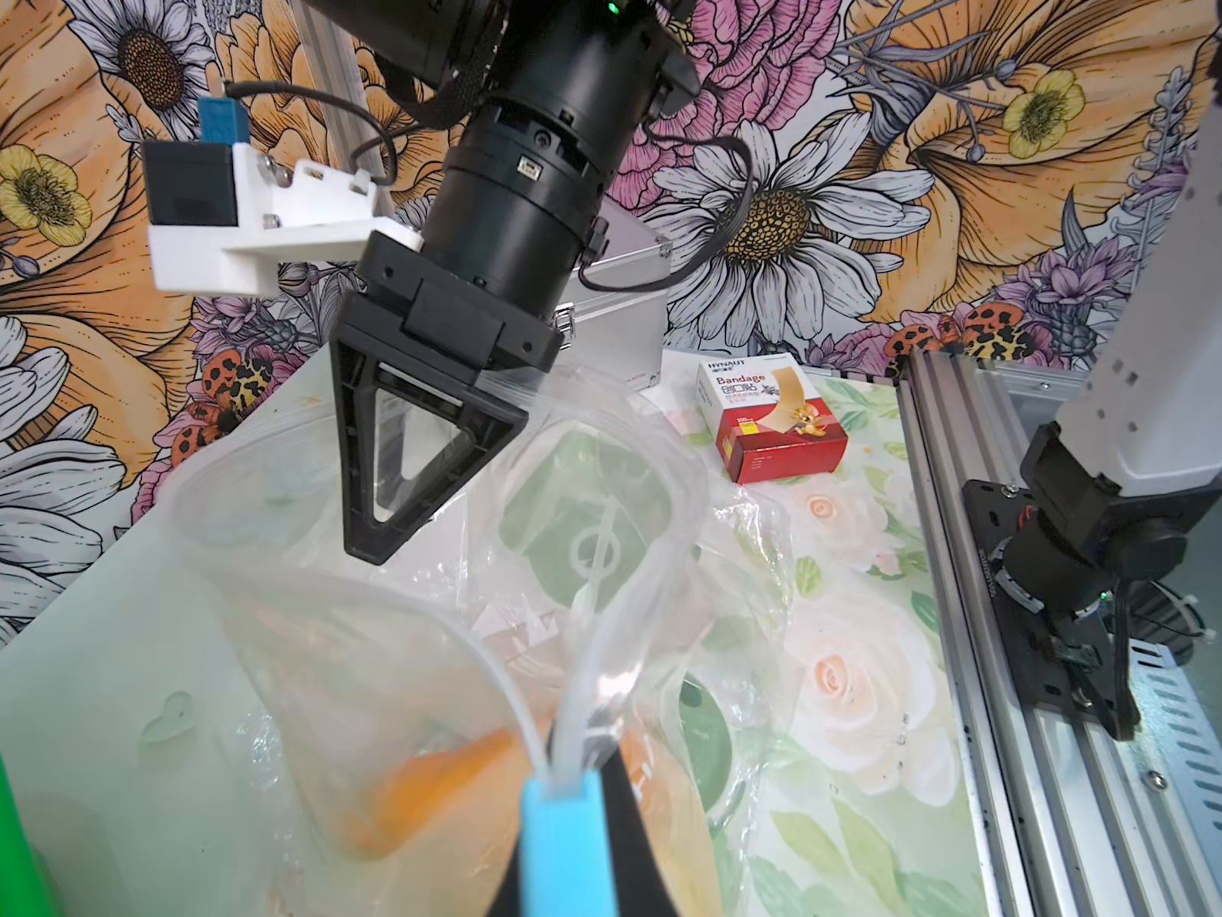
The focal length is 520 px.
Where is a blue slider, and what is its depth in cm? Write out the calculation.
Position in the image: (568, 895)
Endpoints: (520, 853), (609, 847)
Apparent size = √((609 − 520)² + (853 − 847)²) = 89 px
Actual size ≈ 1.1 cm
Distance from the camera = focal length × actual size ÷ apparent size = 520 × 1.1 ÷ 89 = 6.4 cm
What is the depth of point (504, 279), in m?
0.174
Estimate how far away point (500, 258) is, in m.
0.173
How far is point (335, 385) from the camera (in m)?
0.173
